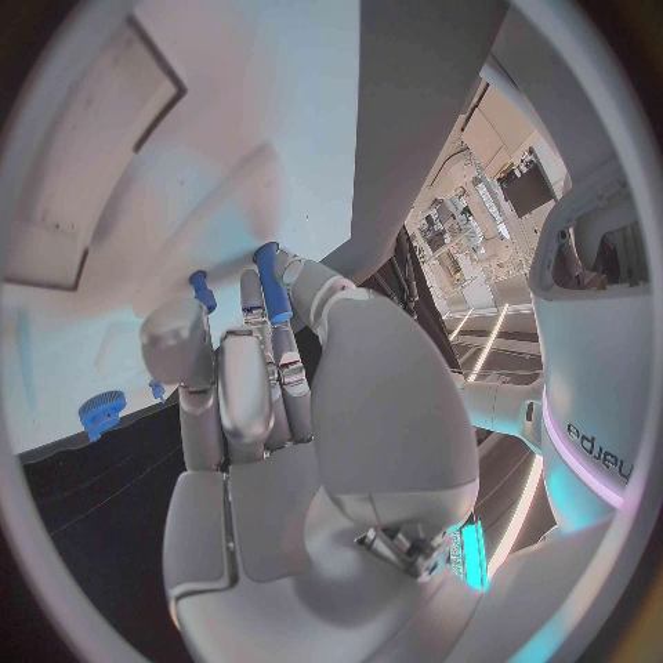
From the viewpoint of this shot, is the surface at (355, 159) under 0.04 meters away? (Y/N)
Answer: N
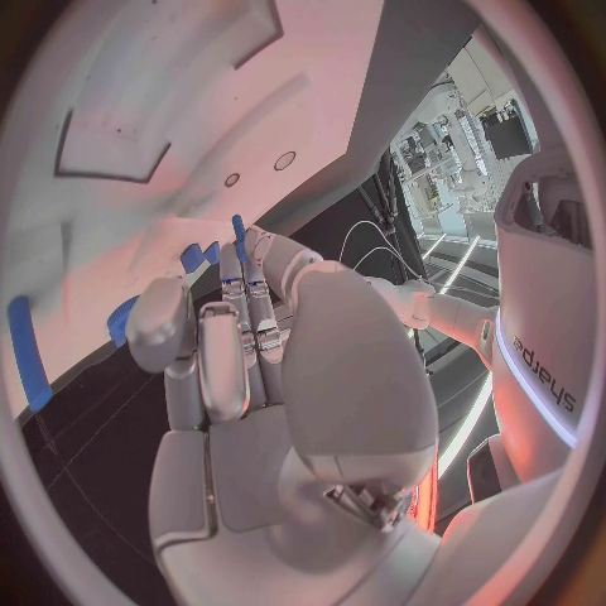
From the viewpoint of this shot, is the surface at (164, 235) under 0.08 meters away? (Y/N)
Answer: N
